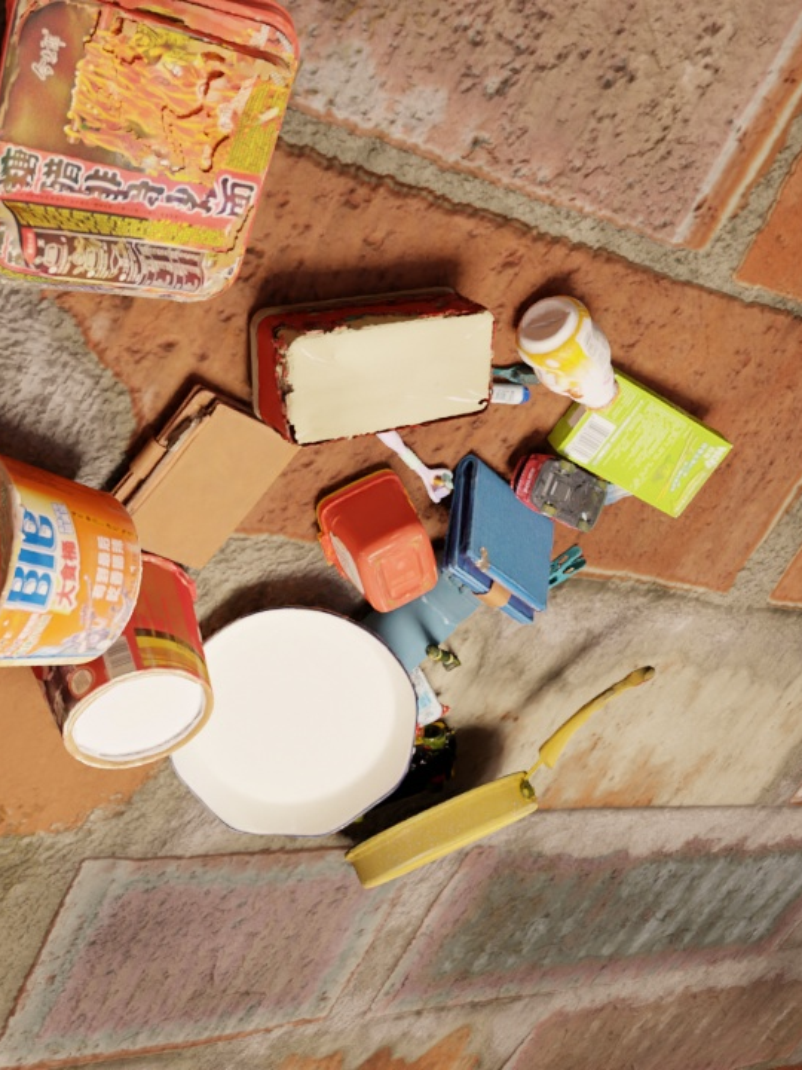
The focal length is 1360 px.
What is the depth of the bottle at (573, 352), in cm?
108.1
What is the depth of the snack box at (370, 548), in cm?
109.1
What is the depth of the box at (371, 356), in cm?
96.5
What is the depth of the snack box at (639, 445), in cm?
119.4
